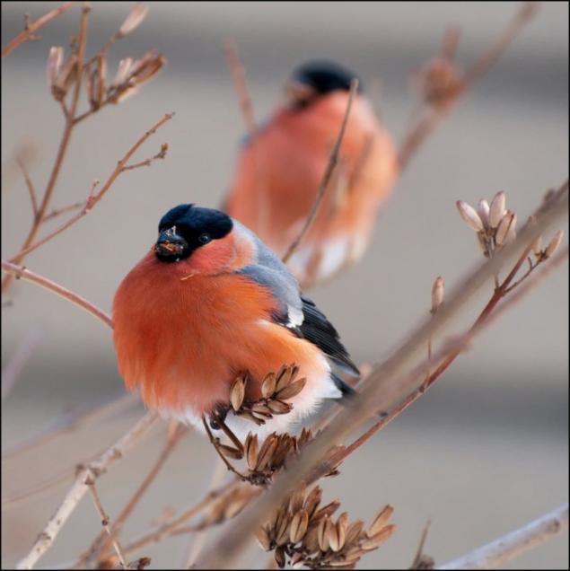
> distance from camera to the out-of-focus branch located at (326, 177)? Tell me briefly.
Roughly 57.6 centimeters.
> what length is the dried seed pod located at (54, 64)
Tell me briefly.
About 1.5 centimeters.
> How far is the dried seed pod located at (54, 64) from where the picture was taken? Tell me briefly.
54.6 centimeters or so.
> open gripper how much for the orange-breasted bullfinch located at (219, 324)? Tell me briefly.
I'd say 7.8 centimeters.
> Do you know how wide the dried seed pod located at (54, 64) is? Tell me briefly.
I'd put it at 0.5 centimeters.
